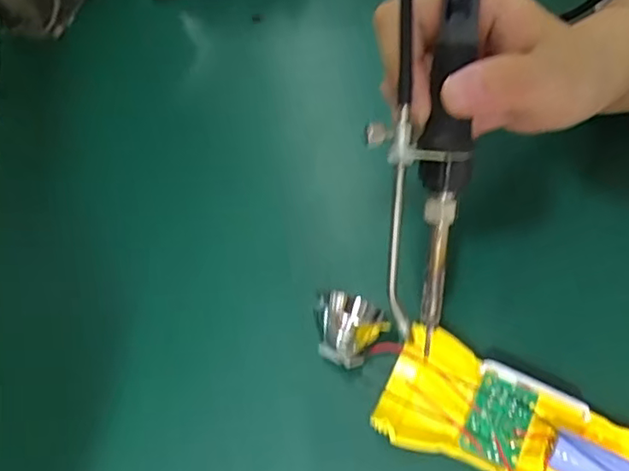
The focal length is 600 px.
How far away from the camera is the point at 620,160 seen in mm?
313

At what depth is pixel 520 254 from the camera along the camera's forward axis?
0.31m

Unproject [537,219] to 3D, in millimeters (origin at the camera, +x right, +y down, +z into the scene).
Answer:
(120, -9, 310)

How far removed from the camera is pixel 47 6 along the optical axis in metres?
0.41

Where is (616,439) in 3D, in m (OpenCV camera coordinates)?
(0.139, 0.094, 0.265)

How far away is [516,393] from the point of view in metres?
0.26

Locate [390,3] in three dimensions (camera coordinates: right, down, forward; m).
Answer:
(0.029, -0.085, 0.216)

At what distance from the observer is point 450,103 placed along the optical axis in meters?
0.20

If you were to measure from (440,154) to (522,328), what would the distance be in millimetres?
132

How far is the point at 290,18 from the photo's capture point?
41.1 cm

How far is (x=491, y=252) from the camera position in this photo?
308 mm

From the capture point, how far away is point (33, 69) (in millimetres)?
422

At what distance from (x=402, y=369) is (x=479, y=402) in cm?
4.1

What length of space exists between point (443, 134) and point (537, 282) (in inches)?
5.15

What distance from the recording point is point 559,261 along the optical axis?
0.31 m
